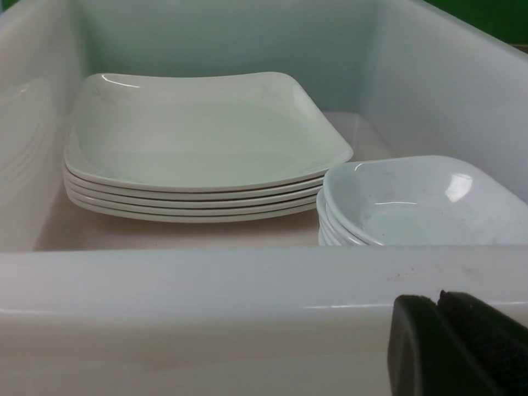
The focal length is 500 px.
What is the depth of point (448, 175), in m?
0.345
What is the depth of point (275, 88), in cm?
51.9
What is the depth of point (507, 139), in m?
0.339
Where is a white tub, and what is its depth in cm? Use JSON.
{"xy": [213, 319], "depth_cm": 10.6}
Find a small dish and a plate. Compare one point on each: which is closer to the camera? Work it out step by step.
Small dish: at (413, 199), depth ~ 34.3 cm
Plate: at (232, 132), depth ~ 46.6 cm
Comparison: 34.3 < 46.6
Answer: small dish
